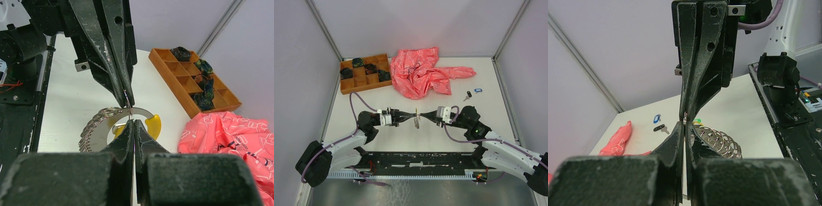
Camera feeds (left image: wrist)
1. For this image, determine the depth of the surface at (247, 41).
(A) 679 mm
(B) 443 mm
(A)
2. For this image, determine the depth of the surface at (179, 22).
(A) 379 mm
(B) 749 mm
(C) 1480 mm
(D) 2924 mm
(B)
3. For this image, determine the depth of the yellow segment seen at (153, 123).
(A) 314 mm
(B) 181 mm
(B)
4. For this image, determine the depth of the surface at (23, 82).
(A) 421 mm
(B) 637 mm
(A)
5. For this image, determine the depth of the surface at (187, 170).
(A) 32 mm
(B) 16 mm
(A)
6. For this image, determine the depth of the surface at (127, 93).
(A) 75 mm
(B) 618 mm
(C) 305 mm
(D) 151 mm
(D)
